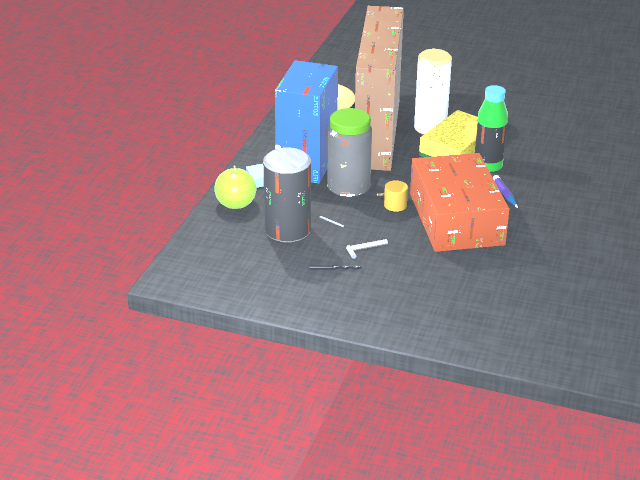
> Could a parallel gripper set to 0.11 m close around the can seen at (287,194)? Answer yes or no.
yes
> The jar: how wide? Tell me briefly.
Roughly 0.06 m.
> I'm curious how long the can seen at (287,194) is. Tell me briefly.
I make the can seen at (287,194) about 0.13 m.
